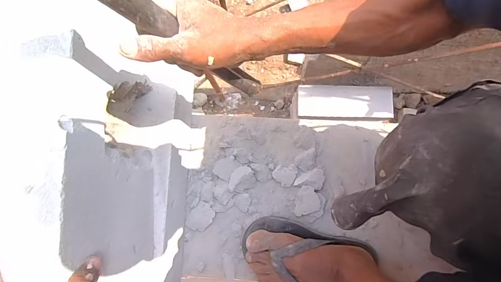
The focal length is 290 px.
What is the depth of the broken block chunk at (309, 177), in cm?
52.9
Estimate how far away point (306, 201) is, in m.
0.514
